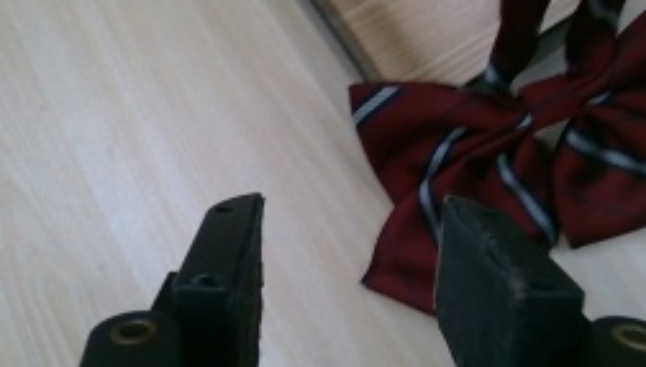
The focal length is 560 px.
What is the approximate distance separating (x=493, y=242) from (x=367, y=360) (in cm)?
14.7

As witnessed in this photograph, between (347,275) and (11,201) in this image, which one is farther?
(11,201)

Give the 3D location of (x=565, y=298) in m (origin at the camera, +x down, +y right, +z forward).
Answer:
(0.014, 0.029, 0.069)

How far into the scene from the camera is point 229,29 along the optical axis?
0.815 ft

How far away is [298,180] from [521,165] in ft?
0.28

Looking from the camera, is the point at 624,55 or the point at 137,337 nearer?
the point at 137,337

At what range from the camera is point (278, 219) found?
0.757ft

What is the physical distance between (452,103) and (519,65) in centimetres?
2.5

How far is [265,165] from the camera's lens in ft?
0.77

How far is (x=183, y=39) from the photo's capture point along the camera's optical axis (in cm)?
25.1

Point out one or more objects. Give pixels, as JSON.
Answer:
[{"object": "striped bow tie", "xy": [575, 147]}]

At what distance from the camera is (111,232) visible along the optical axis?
239 mm

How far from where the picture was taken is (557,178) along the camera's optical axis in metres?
0.20

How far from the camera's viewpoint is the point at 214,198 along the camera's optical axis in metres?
0.24

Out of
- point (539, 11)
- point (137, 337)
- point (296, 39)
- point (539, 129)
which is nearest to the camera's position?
point (137, 337)

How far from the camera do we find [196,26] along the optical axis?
251 mm

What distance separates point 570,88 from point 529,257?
0.13 metres

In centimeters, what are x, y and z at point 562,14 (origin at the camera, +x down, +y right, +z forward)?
(-6.5, 9.2, 22.1)
